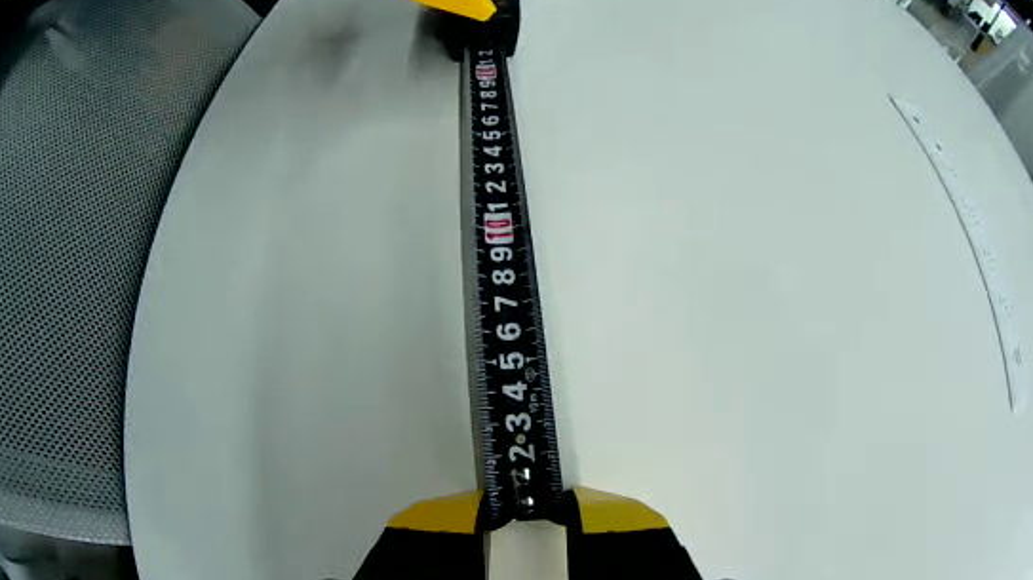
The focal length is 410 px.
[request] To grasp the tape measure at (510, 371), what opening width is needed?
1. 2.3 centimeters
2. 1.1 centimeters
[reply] 1
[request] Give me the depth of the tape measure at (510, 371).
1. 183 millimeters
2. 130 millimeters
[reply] 2
